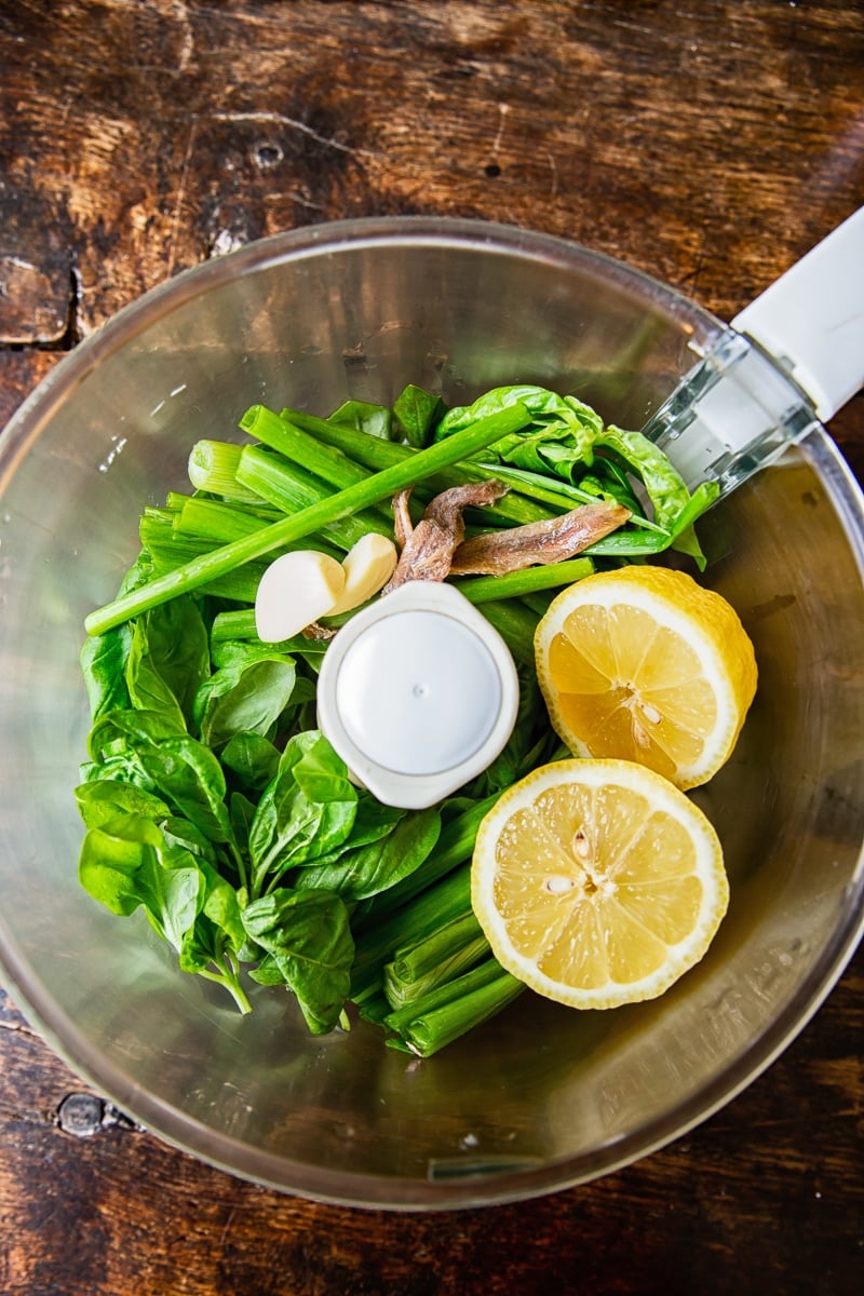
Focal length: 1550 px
- How wide is the brown anchovy seen at <538, 540>, so I know how far to open the claw, in cm? Round it. Digits only.
= 1
- What is the length of the chopped green stem seen at <310, 520> at its widest or tallest, whichever is longer, in cm? Round it. Digits only.
= 12
- narrower than 10 cm, the halved lemon seen at <598, 881>? True or false?
= true
- Does a 3 cm opening suffice to grasp the garlic clove seen at <297, 592> across its width? True or false?
= true
- What's the camera's distance to the halved lemon seen at <598, 881>, in cm? Round it. Digits only.
= 37
